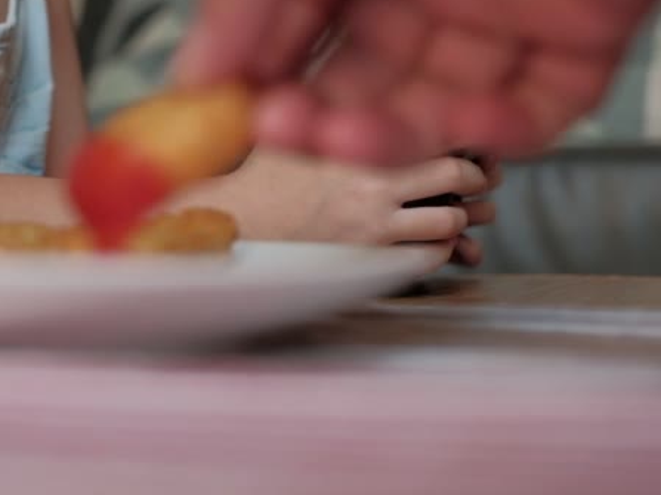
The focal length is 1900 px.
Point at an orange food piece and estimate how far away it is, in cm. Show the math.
Pixel: (158, 154)
Edges: (77, 207), (252, 93)
Size in the image = sqrt((252 - 77)^2 + (207 - 93)^2) = 209 px
Physical size: about 5.5 cm
Depth = focal length * physical size / size in the image = 1900 * 5.5 / 209 = 50.0 cm
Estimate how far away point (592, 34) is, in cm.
55.6
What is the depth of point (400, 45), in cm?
58.0
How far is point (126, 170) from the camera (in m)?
0.496
